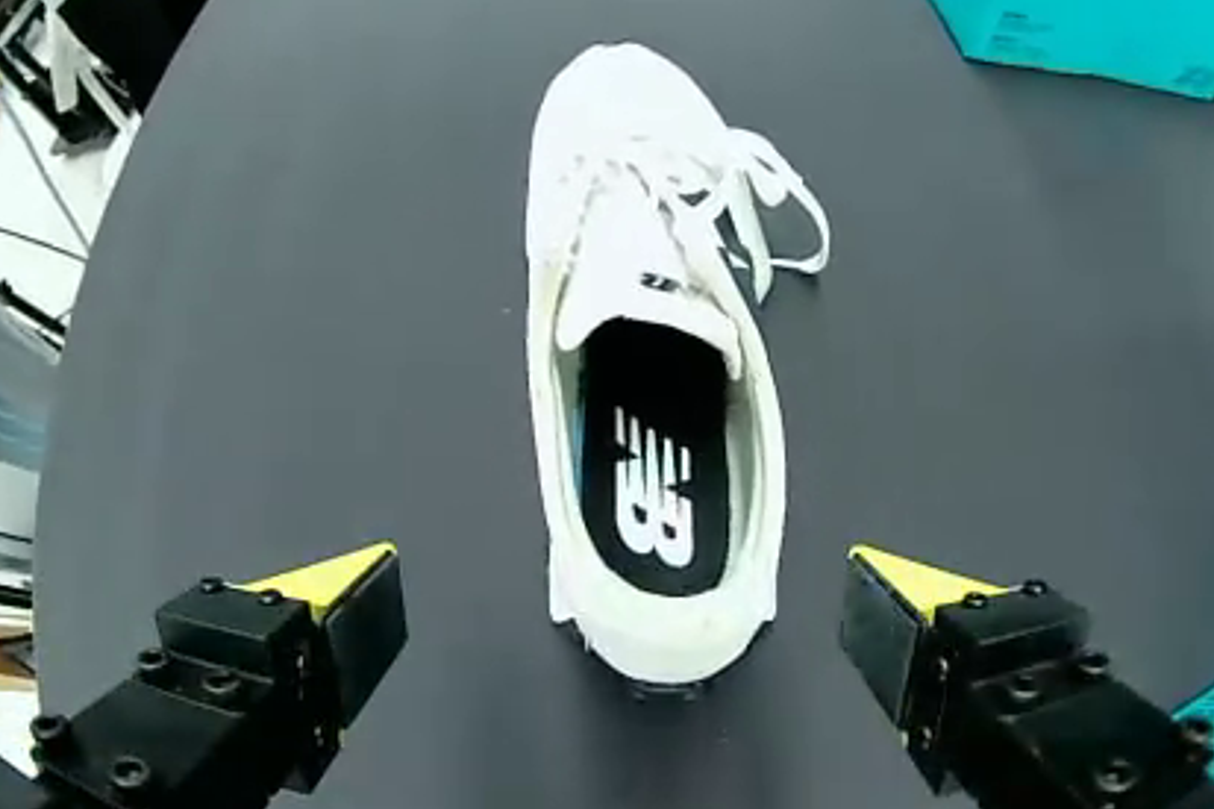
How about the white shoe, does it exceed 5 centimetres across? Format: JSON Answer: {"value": true}
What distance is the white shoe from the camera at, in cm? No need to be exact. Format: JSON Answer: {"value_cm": 24}
